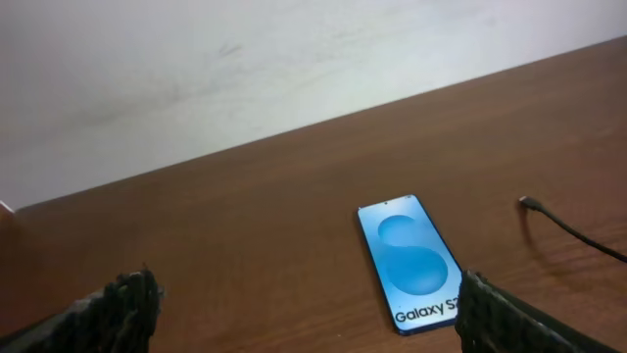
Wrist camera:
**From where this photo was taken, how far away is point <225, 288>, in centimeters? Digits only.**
35.1

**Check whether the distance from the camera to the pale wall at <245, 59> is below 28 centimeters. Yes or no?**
no

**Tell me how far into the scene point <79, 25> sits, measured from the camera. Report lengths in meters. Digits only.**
0.478

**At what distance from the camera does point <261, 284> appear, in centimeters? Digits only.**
34.5

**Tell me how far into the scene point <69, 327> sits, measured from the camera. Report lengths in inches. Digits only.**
2.5

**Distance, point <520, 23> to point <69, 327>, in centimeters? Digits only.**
72.0

